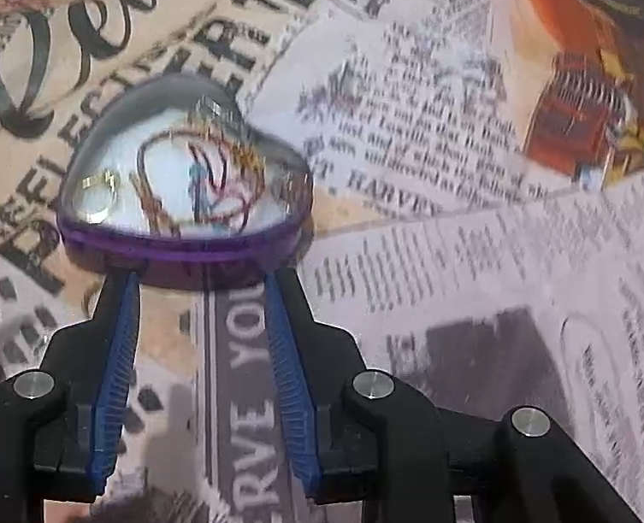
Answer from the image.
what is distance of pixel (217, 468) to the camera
Around 6.5 in.
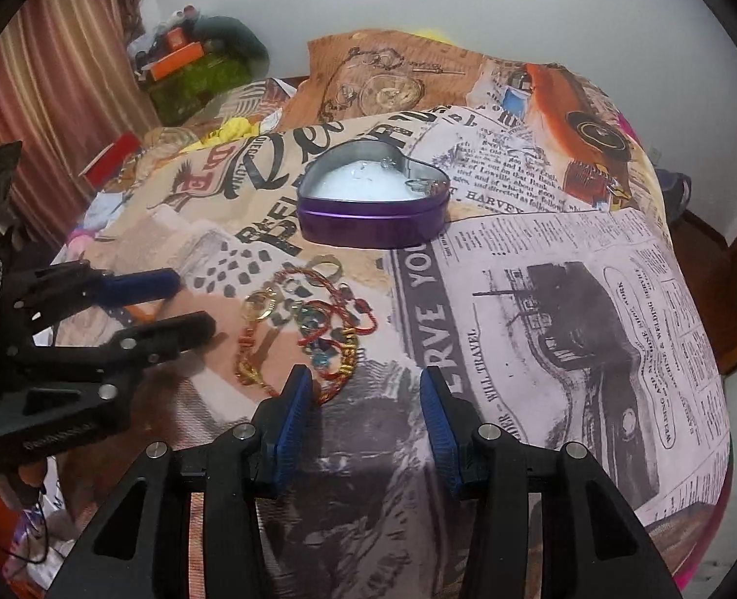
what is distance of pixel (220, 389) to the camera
Around 4.8 in.
